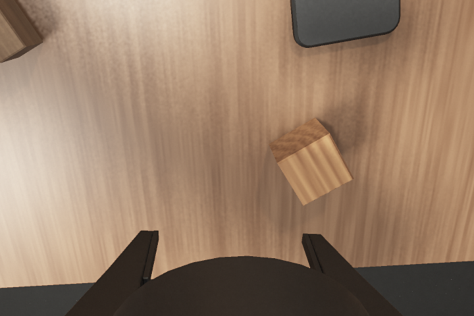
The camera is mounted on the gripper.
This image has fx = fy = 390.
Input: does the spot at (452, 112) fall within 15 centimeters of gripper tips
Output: no
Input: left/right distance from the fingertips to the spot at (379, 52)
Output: right by 10.6 centimeters
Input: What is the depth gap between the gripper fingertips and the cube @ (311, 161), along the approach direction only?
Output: 9.0 centimeters
